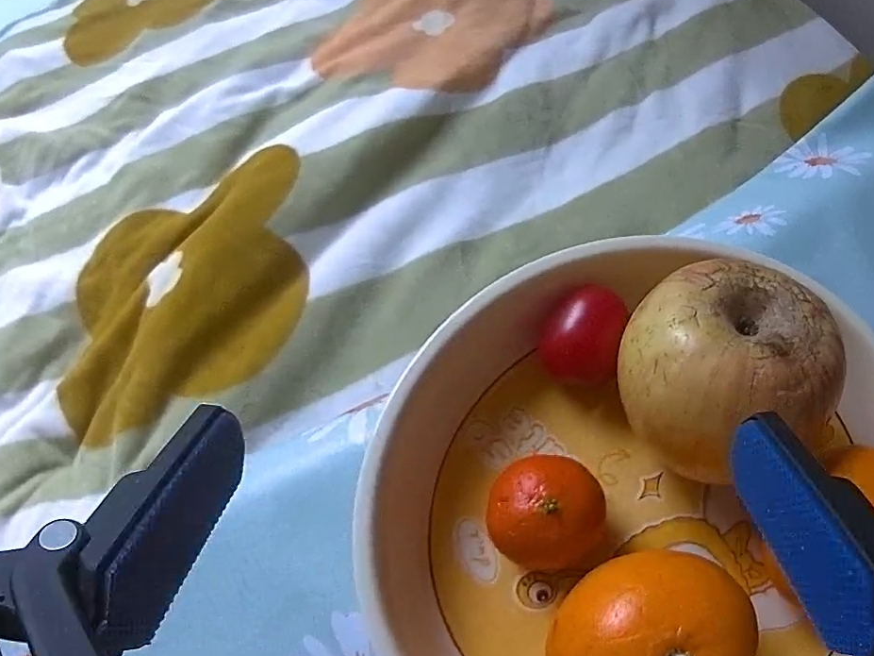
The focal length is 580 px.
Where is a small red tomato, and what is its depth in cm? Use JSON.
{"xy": [585, 327], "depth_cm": 19.4}
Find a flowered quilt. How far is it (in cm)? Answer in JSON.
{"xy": [235, 173], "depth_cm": 51.1}
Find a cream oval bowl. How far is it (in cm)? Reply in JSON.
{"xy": [391, 459], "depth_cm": 16.6}
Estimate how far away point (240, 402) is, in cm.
38.4
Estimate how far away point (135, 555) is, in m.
0.064
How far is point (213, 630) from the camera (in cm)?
15.5
